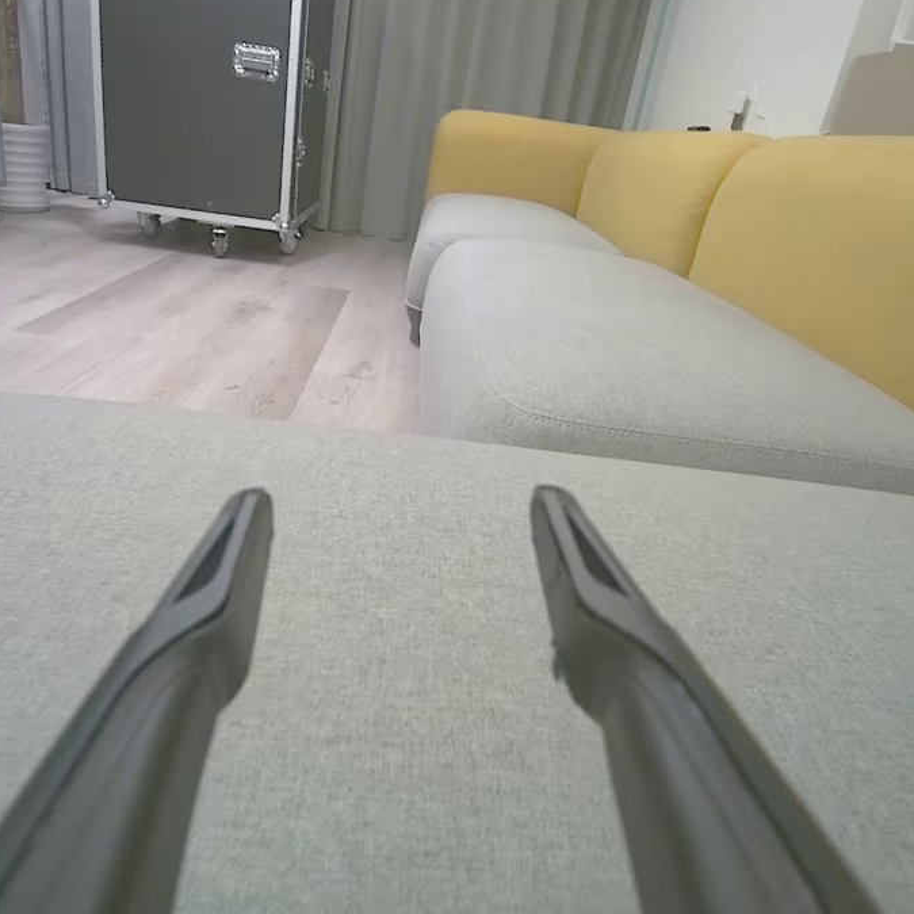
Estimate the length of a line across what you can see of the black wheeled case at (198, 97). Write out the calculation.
True size: about 71.2 cm
Edges: (100, 97), (302, 97)
Apparent size = 302 - 100 = 202 px
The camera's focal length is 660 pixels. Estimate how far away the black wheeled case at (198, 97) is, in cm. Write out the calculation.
Depth = focal length * true size / apparent size = 660 * 71.2 / 202 = 232.6 cm
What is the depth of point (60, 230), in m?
2.591
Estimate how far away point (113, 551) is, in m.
0.281
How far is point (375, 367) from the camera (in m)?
1.656
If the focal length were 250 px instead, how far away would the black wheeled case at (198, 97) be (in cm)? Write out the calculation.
Depth = focal length * true size / apparent size = 250 * 71.2 / 202 = 88.1 cm
